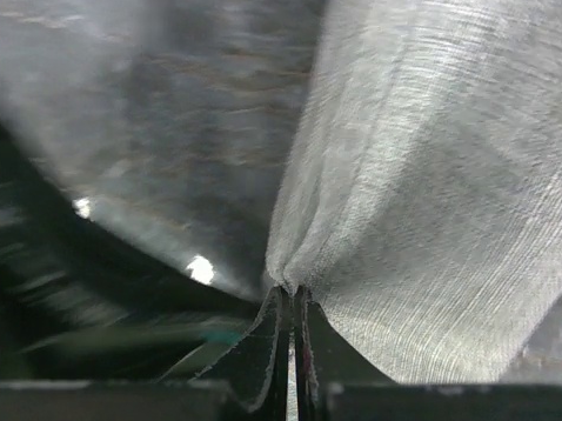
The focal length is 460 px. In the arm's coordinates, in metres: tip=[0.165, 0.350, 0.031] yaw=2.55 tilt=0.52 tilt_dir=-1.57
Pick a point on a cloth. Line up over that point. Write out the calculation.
Cloth: at (488, 120)
Where the gripper would land: (304, 279)
Error right in the picture ≈ 0.051 m
Error up in the picture ≈ 0.056 m
Picture right, in the arm's axes = (cos(yaw), sin(yaw)) = (cos(2.55), sin(2.55)) = (-0.830, 0.558)
Picture up, in the arm's axes = (-sin(yaw), cos(yaw)) = (-0.558, -0.830)
Move = error right × picture right + error up × picture up = 0.051 × (-0.830, 0.558) + 0.056 × (-0.558, -0.830) = (-0.074, -0.018) m
Goal = tip + move = (0.165, 0.350) + (-0.074, -0.018) = (0.091, 0.332) m
Length of the move = √((-0.074)² + (-0.018)²) = 0.076 m
Lined up before the move (within 0.02 m)? 0.076 ≥ 0.02, so no
